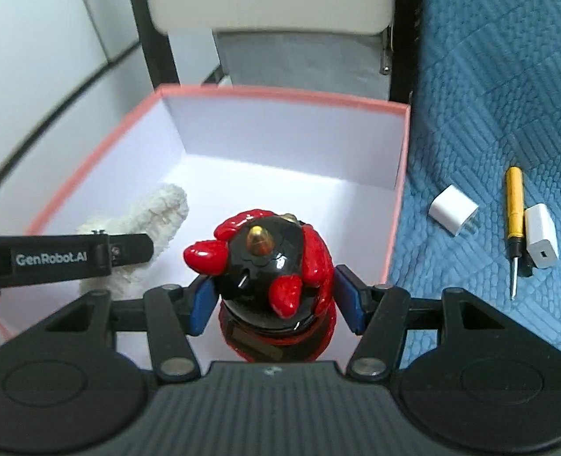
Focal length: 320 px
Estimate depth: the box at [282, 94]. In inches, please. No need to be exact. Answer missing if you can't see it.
Roughly 13 inches
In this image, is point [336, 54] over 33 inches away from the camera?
Yes
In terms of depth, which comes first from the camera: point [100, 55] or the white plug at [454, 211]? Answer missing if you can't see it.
The white plug at [454, 211]
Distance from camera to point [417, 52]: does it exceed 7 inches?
Yes
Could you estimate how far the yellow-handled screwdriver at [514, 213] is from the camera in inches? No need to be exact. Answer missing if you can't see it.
Roughly 12 inches
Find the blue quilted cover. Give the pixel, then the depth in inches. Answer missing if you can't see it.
[511, 76], 10 inches
